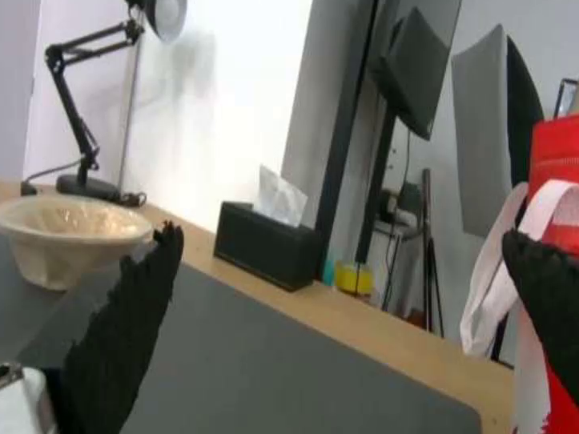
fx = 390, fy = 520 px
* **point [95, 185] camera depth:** 104 centimetres
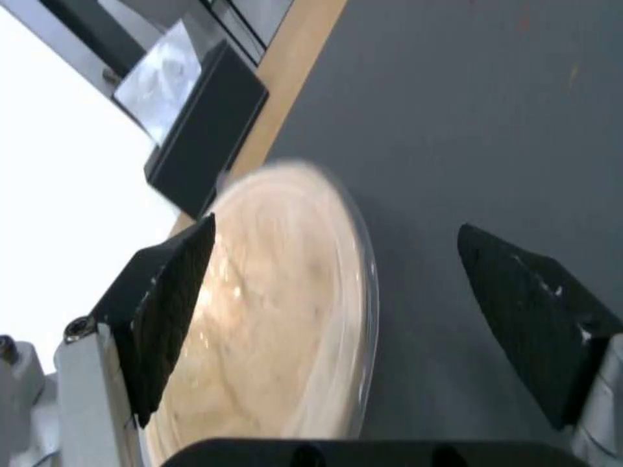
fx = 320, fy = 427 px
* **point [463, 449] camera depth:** 5 centimetres
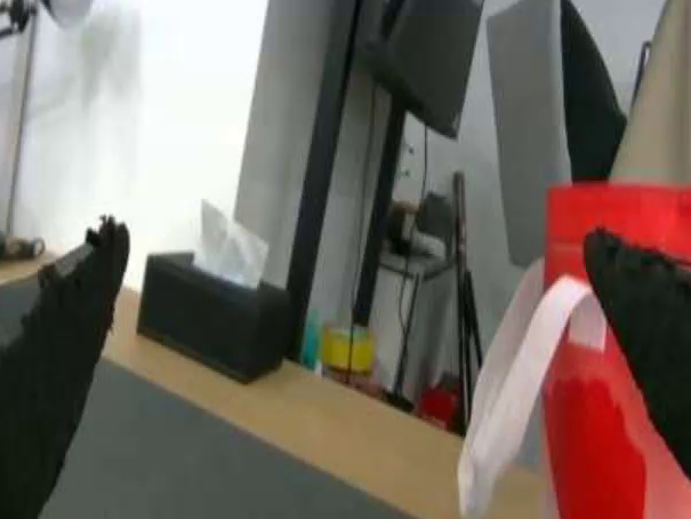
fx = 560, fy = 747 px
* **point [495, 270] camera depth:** 300 centimetres
